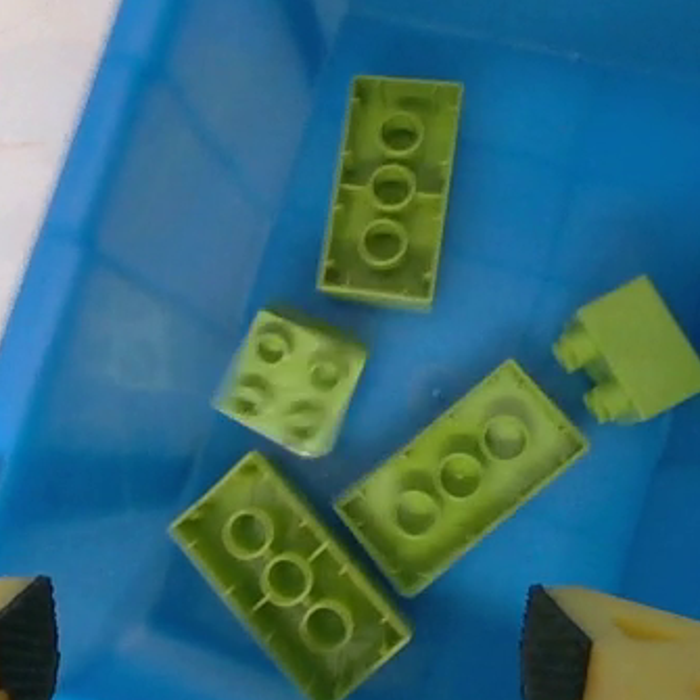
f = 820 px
<question>Seen through the front of a slide of this image, which side holds the blue tray near (688, 17), left or right?</question>
<answer>Right</answer>
<question>Suppose a robot must pull the blue tray near (688, 17), not push it, so it ends up further off-centre in the image. Which side of the blue tray near (688, 17) should the gripper hold, right or left?</question>
<answer>Right</answer>
<question>If the aim is to nudge the lime eight-stud brick near (395, 159) so it ends up further from the green brick near (266, 554), should the gripper contact the lime eight-stud brick near (395, 159) on its left or right side from the camera's perspective?</question>
<answer>Left</answer>
<question>Moving a pointer leftward across the image, is the lime eight-stud brick near (395, 159) reached after the green brick near (266, 554)?</question>
<answer>No</answer>
<question>Rejecting the object shown higher in the frame, which of the green brick near (266, 554) or the lime eight-stud brick near (395, 159) would be chosen?</question>
<answer>The green brick</answer>
